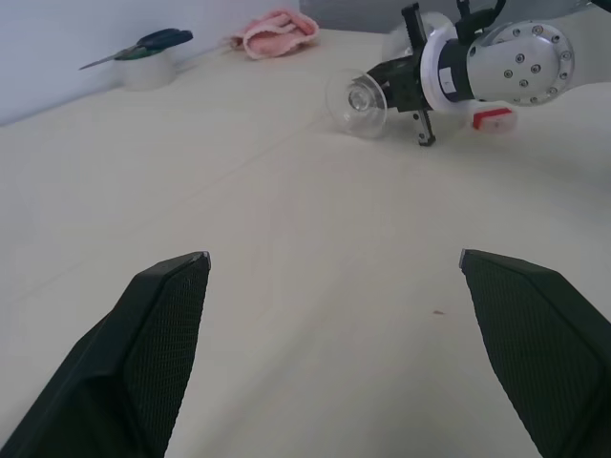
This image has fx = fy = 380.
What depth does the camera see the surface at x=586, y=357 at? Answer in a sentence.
The depth of the surface at x=586, y=357 is 6.0 centimeters.
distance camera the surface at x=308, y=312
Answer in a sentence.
The range from the camera to the surface at x=308, y=312 is 22.5 centimeters.
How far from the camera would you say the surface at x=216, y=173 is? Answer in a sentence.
The distance between the lens and the surface at x=216, y=173 is 36.7 centimeters.
